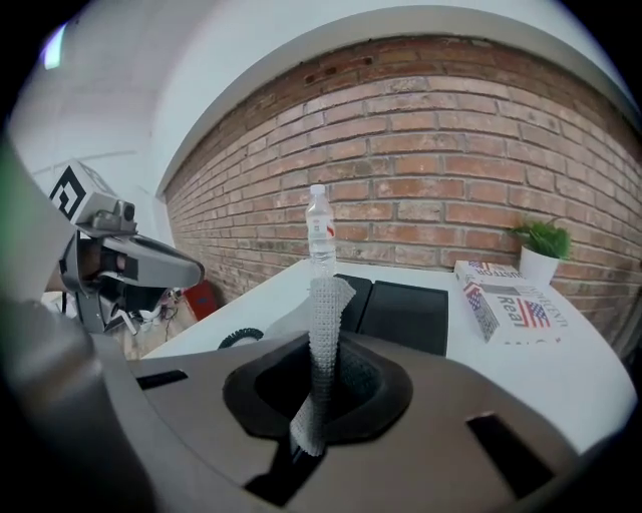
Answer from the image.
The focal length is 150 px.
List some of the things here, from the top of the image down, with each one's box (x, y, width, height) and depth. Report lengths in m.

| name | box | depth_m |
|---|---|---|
| clear plastic bottle | [306, 184, 30, 94] | 0.325 |
| red box | [184, 281, 35, 40] | 0.926 |
| black coiled cable | [219, 328, 45, 21] | 0.201 |

